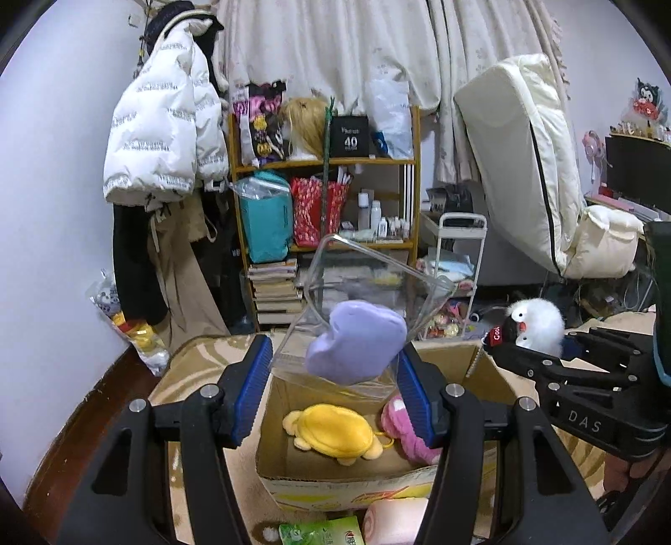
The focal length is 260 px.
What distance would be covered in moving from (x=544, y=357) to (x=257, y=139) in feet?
3.111

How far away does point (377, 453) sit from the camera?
236 mm

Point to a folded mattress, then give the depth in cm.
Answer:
(532, 167), 54.0 cm

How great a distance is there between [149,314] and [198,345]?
0.495 metres

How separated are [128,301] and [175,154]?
55.1 centimetres

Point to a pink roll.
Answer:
[394,520]

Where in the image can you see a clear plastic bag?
(368, 289)

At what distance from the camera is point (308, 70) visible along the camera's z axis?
0.868 m

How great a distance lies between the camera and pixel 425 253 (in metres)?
1.016

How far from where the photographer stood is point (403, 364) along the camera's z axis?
94 mm

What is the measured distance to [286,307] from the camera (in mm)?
1057

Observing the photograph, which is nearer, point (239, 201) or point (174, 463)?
point (174, 463)

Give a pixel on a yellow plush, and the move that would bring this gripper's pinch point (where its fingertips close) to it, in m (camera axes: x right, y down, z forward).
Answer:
(331,432), offset (0.000, 0.134, 0.107)

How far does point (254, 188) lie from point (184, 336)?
2.183ft

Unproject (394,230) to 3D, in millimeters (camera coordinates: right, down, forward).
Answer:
(257, -176, 1034)

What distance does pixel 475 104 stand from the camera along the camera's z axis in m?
0.715

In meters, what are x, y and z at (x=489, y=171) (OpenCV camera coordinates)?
(0.630, -0.409, 0.838)

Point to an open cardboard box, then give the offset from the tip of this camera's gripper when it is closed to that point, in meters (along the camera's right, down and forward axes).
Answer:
(336, 482), offset (0.004, 0.114, 0.009)

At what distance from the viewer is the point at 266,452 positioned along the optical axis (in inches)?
6.91

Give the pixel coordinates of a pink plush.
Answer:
(402, 423)

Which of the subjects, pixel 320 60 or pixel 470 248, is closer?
pixel 320 60

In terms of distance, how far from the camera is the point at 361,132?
2.713ft
